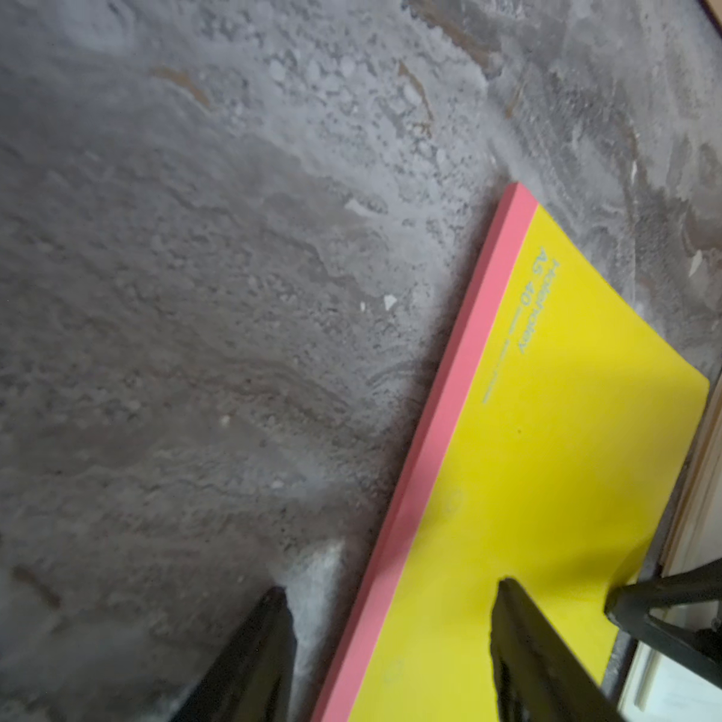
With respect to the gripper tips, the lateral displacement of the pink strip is 3.4 centimetres right.
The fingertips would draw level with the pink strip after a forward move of 5.5 centimetres.
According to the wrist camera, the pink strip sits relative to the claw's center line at 7.5 centimetres up.
